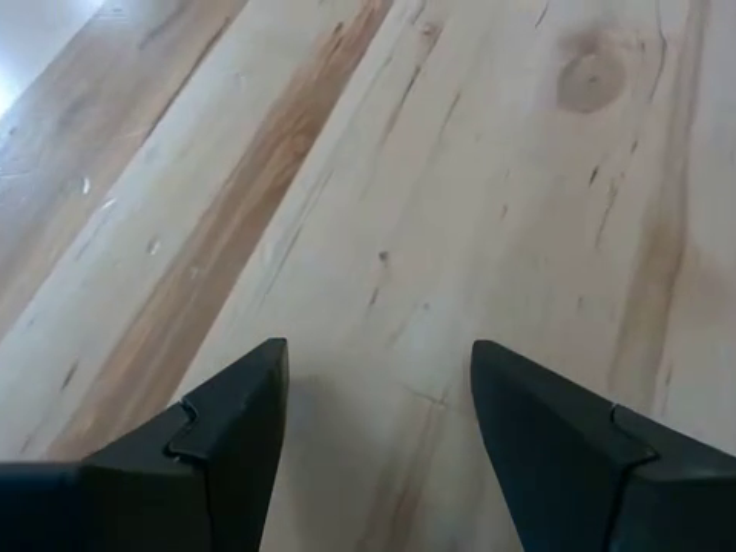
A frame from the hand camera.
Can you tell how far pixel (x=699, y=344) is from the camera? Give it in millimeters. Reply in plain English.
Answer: Pixel (x=699, y=344) sits 117 mm from the camera.
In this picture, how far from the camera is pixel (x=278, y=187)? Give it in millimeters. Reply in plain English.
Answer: The camera sees pixel (x=278, y=187) at a depth of 130 mm.
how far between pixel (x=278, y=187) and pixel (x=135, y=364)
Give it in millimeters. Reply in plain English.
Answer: From pixel (x=278, y=187) to pixel (x=135, y=364) it is 56 mm.
